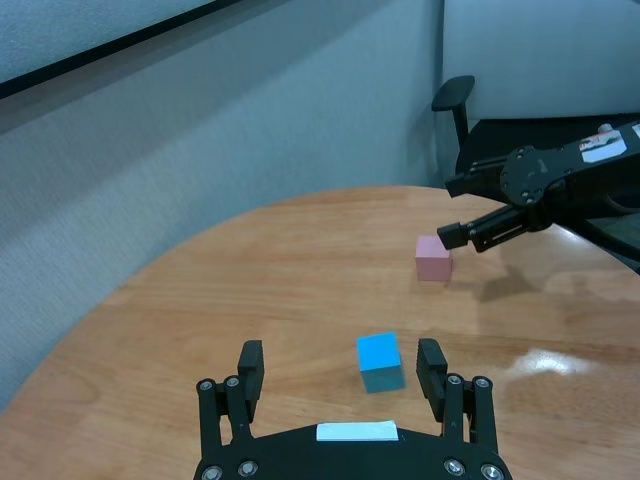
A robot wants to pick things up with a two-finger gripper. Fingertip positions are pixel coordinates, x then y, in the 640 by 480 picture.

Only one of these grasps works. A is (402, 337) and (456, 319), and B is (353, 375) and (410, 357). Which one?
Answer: B

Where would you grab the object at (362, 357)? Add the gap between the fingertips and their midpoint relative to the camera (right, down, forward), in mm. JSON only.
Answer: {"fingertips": [[349, 373], [416, 363]], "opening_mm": 52, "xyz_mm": [52, 97, 304]}

